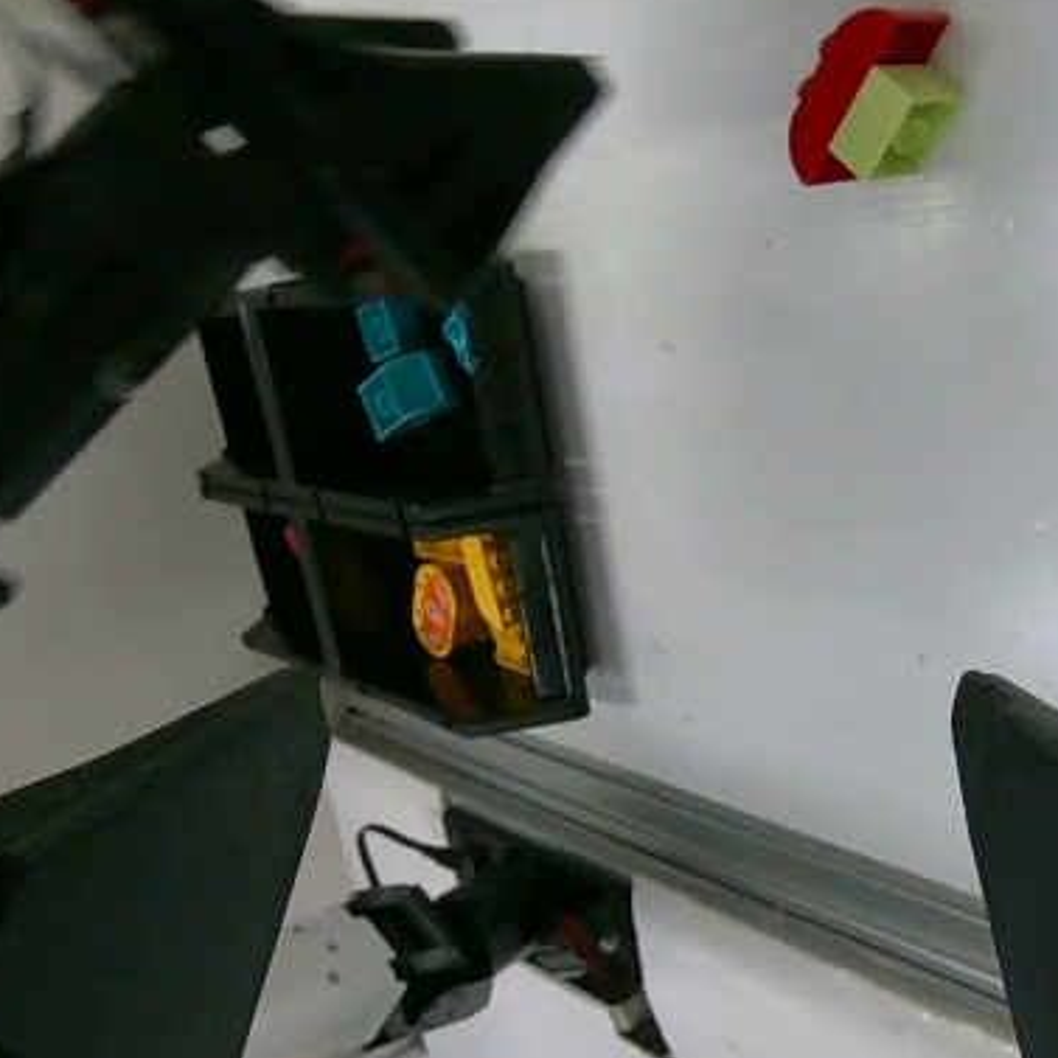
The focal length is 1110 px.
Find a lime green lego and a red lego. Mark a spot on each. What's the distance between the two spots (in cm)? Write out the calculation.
Lime green lego: at (899, 116), depth ≈ 35.2 cm
Red lego: at (874, 37), depth ≈ 35.1 cm
Difference in the image plane ≈ 2.6 cm
Depth difference = 35.2 - 35.1 = 0.1 cm
Straight-line distance = √(difference in the image plane² + depth difference²) = √(2.6² + 0.1²) = 2.6 cm
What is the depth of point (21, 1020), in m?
0.082
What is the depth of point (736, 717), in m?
0.549
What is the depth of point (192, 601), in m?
0.842
